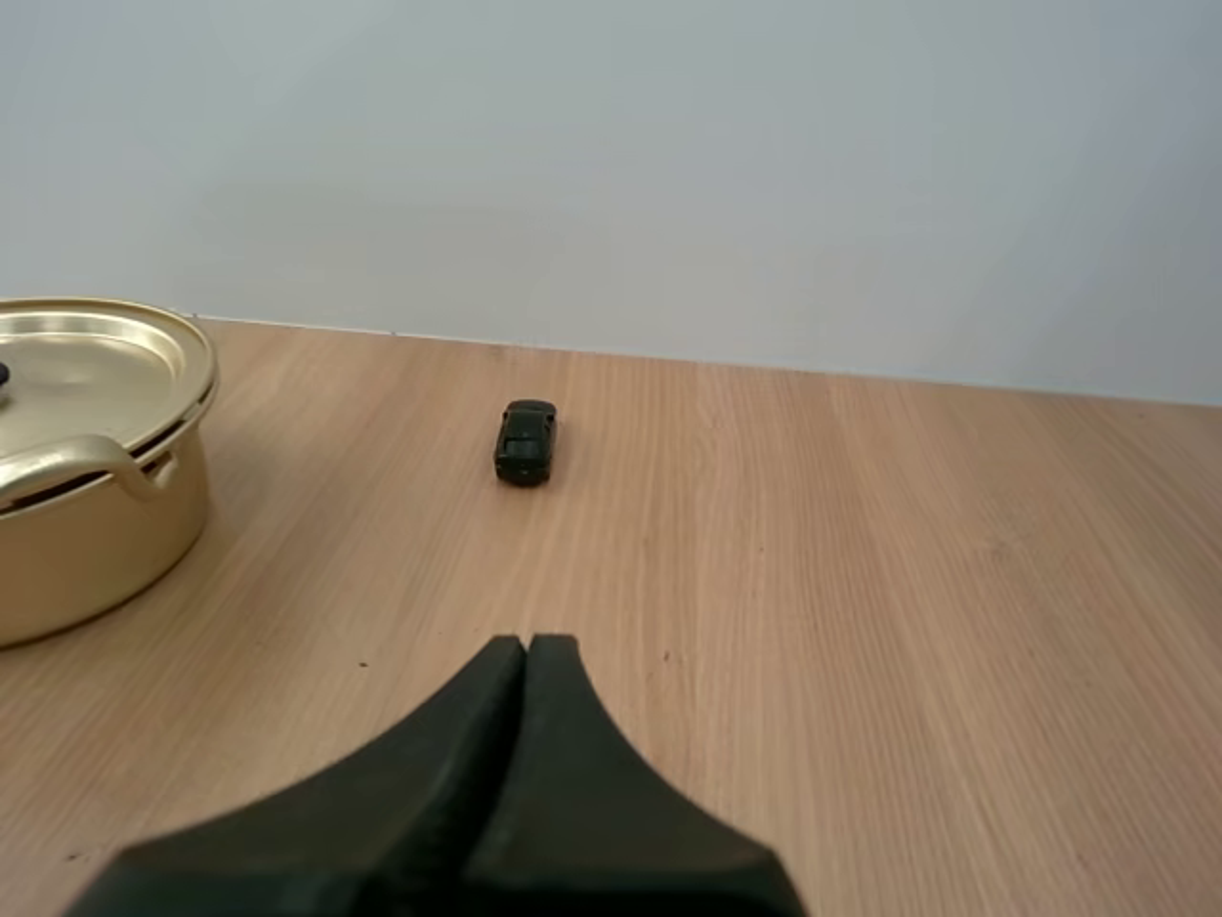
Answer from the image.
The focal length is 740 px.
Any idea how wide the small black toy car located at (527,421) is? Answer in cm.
2.7 centimeters
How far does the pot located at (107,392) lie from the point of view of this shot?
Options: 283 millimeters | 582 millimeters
283 millimeters
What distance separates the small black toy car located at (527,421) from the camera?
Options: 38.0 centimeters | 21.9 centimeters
38.0 centimeters
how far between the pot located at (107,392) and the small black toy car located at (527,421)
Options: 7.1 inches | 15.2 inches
7.1 inches
